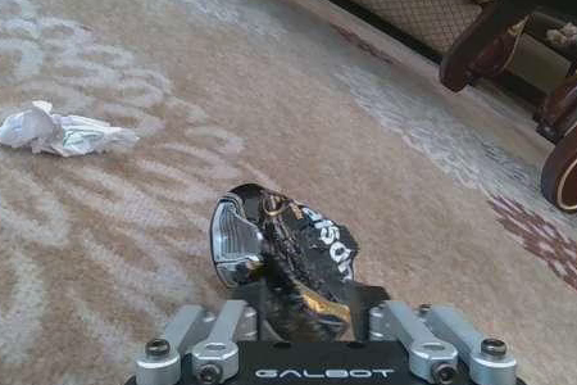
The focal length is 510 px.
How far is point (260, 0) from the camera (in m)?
1.043
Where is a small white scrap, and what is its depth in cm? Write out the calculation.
Position in the image: (67, 136)
Edge pixels: (8, 118), (116, 148)
Apparent size = sqrt((116 - 8)**2 + (148 - 118)**2) = 112 px
True size ~ 6.3 cm
Depth = focal length * true size / apparent size = 510 * 6.3 / 112 = 28.7 cm
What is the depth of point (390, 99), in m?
0.884
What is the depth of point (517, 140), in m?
1.310
